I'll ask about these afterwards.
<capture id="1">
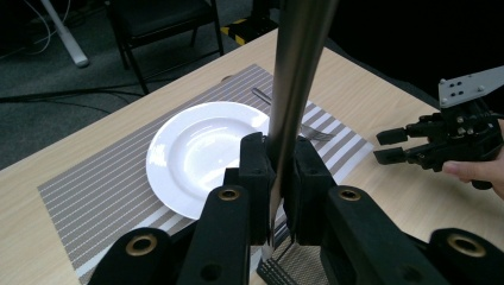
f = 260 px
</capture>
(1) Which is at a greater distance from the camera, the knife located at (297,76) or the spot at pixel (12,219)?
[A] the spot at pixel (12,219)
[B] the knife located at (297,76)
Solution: A
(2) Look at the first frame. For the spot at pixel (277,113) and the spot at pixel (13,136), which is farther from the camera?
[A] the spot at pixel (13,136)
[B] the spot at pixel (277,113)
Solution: A
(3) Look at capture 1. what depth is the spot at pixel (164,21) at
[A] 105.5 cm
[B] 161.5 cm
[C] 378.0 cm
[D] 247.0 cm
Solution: A
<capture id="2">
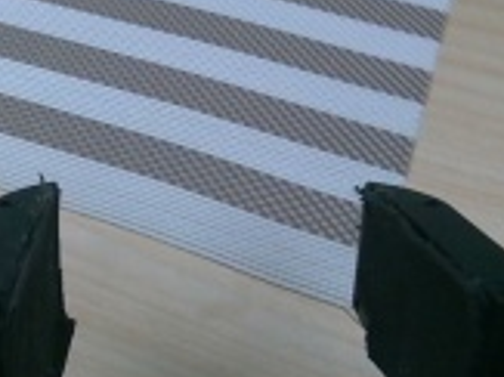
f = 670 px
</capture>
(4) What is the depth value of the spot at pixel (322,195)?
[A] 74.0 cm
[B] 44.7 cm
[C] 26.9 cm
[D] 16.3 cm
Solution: D
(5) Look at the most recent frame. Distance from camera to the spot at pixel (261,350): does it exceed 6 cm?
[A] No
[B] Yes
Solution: B
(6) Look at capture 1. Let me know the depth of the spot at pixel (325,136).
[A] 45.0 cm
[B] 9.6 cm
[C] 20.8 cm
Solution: A
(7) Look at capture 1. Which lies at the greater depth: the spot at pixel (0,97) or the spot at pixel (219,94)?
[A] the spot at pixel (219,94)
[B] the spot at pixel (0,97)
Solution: B
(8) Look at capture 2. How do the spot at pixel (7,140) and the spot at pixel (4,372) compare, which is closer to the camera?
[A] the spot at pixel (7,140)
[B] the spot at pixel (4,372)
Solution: B
